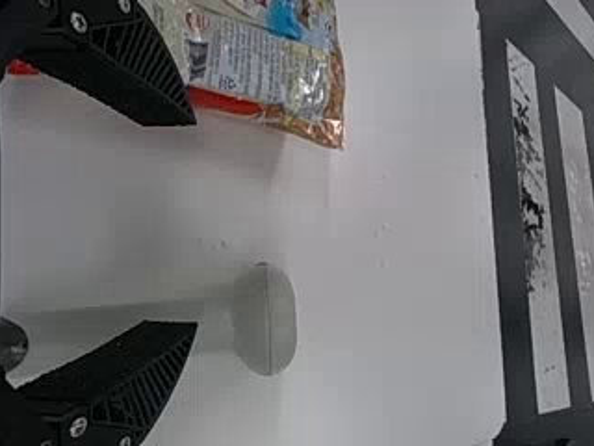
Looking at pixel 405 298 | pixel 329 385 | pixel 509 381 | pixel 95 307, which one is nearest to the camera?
pixel 95 307

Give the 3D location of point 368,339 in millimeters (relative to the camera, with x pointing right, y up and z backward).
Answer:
(65, -104, -358)

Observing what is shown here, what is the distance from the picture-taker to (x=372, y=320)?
1.194ft

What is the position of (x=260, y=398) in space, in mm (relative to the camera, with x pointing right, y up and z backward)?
(-25, -125, -290)

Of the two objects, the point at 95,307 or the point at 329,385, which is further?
the point at 329,385

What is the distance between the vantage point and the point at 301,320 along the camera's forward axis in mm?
321

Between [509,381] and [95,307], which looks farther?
[509,381]

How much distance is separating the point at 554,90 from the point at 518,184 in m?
1.20

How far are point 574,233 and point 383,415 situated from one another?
2912mm

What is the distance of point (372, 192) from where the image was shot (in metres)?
0.39

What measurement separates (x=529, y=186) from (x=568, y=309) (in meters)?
0.81

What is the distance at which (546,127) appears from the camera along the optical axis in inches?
104.07

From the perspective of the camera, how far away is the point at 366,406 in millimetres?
343

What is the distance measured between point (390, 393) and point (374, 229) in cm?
15.2

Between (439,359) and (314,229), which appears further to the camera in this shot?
(439,359)

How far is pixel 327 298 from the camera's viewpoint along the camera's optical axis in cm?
33.9

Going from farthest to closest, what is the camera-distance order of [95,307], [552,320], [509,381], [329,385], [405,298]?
[552,320] > [509,381] > [405,298] > [329,385] > [95,307]

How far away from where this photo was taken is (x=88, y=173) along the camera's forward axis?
0.831 feet

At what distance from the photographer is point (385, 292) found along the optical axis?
0.38m

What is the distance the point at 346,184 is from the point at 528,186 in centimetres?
235.2

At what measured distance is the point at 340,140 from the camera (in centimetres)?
32.0

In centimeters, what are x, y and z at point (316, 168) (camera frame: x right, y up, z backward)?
(1.8, 4.9, -35.8)

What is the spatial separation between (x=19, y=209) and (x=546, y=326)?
8.305ft
